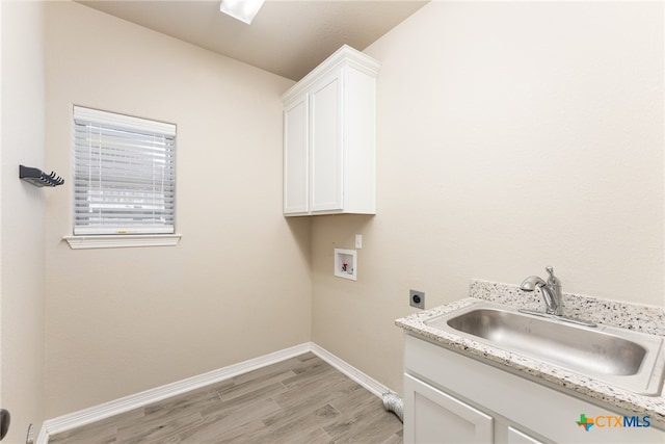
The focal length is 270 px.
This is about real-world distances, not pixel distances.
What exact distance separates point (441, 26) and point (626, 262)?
1.62 metres

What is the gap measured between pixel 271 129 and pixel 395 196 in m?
1.41

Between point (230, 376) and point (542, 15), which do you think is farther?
point (230, 376)

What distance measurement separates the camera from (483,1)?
60.2 inches

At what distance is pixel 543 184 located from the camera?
1305 millimetres

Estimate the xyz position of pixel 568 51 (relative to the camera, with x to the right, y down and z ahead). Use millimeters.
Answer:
(1062, -766, 1230)

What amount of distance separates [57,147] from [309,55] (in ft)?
6.34

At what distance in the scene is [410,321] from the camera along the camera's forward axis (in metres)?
1.17

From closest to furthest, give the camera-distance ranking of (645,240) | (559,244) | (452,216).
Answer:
(645,240) < (559,244) < (452,216)

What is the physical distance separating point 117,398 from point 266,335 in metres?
1.12

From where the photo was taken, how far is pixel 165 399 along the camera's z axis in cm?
207

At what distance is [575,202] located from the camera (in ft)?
3.98

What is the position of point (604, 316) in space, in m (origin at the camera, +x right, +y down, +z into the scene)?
(1.12, 0.39, 1.12)

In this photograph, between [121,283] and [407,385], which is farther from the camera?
[121,283]

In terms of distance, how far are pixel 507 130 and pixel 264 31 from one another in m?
1.84

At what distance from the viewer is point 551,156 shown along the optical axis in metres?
1.28

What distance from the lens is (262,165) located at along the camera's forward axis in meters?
2.58

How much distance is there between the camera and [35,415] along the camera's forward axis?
148cm

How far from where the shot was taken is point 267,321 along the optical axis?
2.61 meters

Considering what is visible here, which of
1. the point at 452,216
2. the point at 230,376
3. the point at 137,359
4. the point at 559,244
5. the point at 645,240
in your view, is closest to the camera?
the point at 645,240

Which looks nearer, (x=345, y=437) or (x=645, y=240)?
(x=645, y=240)

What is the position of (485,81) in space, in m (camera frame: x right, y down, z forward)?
(0.85, -0.78, 1.52)

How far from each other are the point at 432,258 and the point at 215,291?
5.80 ft
